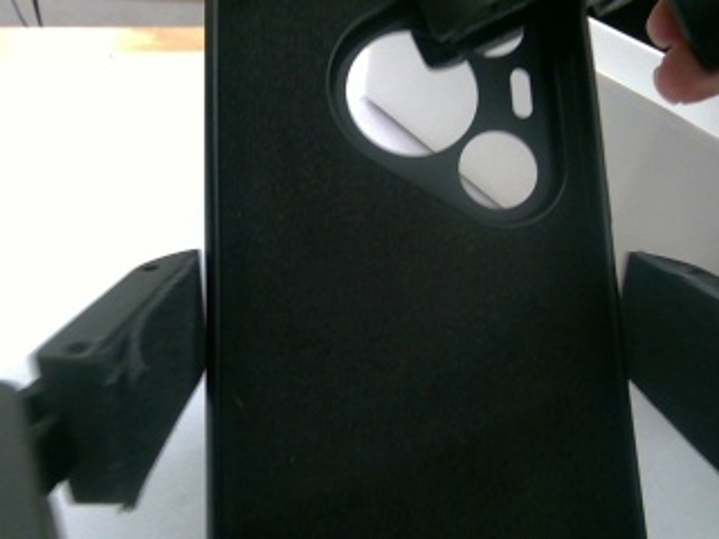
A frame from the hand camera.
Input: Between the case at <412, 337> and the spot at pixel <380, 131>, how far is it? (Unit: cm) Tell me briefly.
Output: ~26.9 centimeters
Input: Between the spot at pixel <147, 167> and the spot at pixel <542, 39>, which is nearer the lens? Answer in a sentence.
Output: The spot at pixel <542, 39> is nearer the lens.
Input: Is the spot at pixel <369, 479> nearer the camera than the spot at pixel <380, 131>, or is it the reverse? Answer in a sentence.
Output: That would be the spot at pixel <369, 479>.
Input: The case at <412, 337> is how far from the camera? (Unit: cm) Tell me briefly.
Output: About 9.1 centimeters from the camera.
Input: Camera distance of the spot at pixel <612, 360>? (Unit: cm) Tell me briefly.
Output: Close to 9.2 centimeters.
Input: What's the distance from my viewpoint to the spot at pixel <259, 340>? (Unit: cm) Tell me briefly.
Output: Roughly 8.9 centimeters.
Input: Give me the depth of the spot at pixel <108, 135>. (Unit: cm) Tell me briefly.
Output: Maybe 26.4 centimeters.
